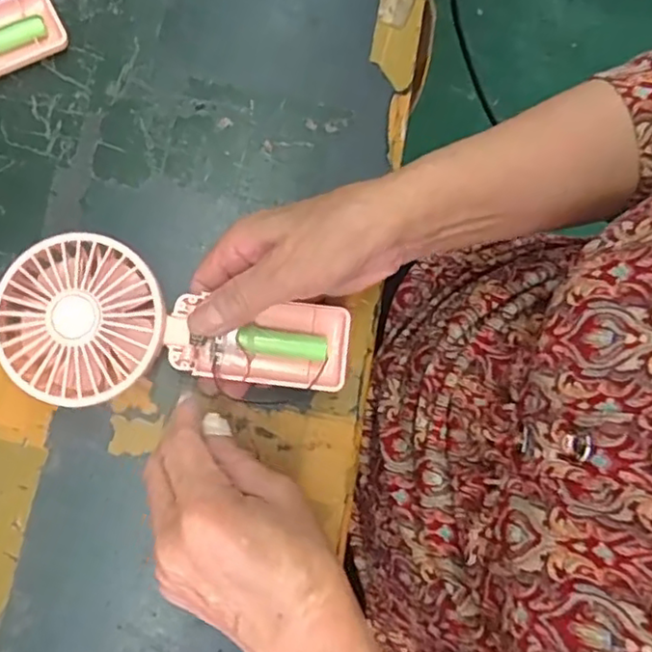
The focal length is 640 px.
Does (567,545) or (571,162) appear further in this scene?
(571,162)

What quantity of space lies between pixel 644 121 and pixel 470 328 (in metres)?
0.143

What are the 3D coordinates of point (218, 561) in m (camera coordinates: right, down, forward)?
(-0.045, 0.094, 0.261)

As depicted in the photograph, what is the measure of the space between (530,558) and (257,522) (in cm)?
11.2

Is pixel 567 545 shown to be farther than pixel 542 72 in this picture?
No

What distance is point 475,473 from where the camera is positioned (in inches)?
13.59

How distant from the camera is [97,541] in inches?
13.28

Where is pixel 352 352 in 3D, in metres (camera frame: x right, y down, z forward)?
(0.013, 0.014, 0.378)

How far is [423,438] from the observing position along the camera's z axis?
384 mm

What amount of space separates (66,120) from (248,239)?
0.510ft

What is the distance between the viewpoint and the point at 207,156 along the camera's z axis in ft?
1.237

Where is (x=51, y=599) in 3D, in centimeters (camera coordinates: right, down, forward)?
(-14.6, 14.3, 33.0)

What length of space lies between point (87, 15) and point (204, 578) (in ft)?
1.105

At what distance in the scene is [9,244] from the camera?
35.0 centimetres

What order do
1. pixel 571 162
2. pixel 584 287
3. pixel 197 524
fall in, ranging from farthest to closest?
pixel 571 162 > pixel 584 287 > pixel 197 524

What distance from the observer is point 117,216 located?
364 mm

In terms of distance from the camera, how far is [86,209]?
36.0 centimetres

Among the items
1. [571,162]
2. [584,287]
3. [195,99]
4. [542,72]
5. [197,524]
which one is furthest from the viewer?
[542,72]

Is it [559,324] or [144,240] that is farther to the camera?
[144,240]

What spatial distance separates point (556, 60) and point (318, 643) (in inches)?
53.45

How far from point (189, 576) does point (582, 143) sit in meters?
0.277

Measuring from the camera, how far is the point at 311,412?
36.7 cm

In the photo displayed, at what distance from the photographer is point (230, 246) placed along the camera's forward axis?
1.055ft
